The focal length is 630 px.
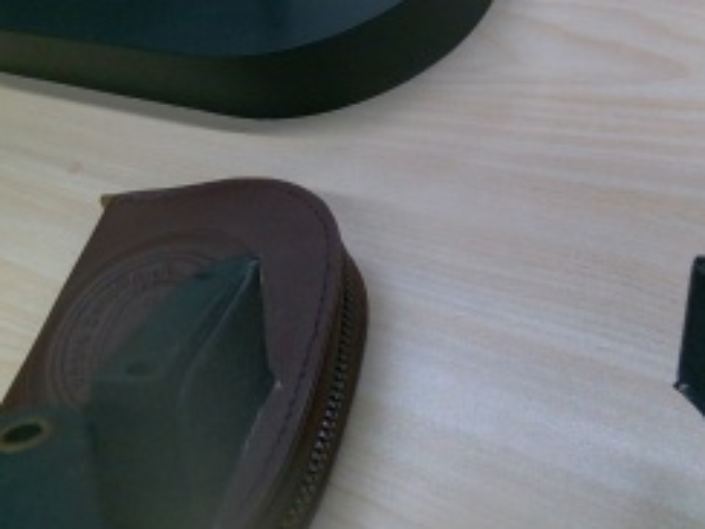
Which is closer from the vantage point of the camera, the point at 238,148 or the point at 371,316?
the point at 371,316

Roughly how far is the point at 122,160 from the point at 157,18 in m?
0.087

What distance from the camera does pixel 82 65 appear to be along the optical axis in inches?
10.32

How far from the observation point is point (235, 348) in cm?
9.1

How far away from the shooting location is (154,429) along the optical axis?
7.1 cm

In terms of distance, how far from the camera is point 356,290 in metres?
0.171

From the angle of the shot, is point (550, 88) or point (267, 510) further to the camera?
point (550, 88)

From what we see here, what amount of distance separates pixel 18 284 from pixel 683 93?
227 millimetres

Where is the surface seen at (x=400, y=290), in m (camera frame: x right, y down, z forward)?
(0.014, 0.007, 0.179)

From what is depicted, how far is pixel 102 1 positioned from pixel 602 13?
0.238 meters

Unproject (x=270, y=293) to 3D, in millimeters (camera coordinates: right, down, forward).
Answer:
(-20, 7, 158)

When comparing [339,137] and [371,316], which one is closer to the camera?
[371,316]

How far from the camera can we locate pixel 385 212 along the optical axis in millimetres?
194

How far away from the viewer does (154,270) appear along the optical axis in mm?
174

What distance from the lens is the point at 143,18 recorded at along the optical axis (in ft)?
0.974

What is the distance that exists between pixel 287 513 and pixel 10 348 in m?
0.122

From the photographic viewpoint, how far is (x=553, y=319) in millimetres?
160
